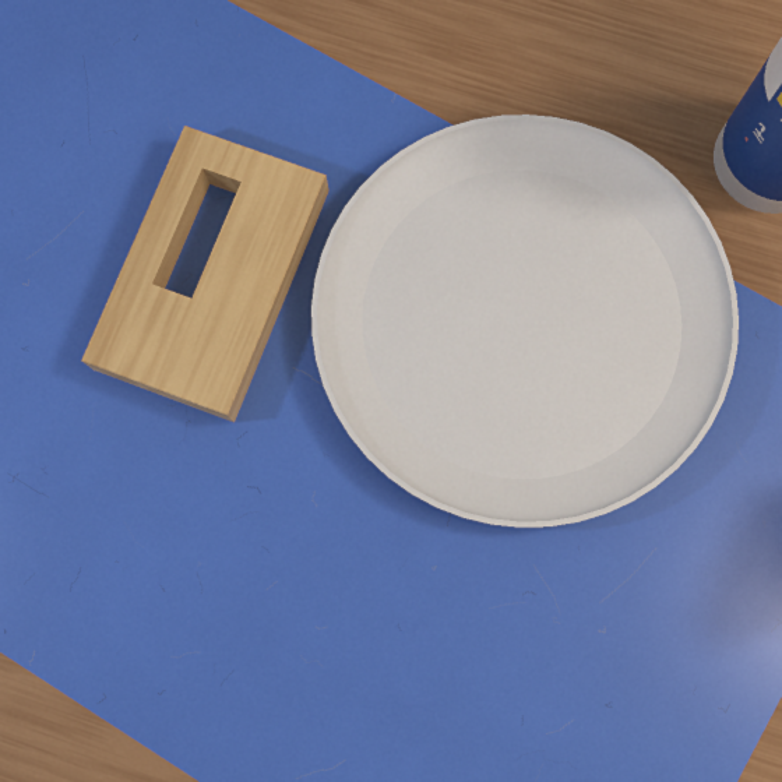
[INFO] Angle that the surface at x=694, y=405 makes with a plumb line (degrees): 60
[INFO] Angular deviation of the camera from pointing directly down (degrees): 11
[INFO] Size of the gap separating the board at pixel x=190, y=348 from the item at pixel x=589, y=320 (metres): 0.011
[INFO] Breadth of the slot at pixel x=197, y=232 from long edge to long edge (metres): 0.018
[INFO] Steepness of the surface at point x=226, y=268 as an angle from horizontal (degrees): 0
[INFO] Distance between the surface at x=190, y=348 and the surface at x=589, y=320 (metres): 0.170
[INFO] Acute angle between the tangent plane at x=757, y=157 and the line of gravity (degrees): 0
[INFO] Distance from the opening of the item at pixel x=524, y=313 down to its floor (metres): 0.011
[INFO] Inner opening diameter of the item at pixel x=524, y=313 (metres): 0.174
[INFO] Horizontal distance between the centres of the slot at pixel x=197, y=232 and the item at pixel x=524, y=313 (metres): 0.142
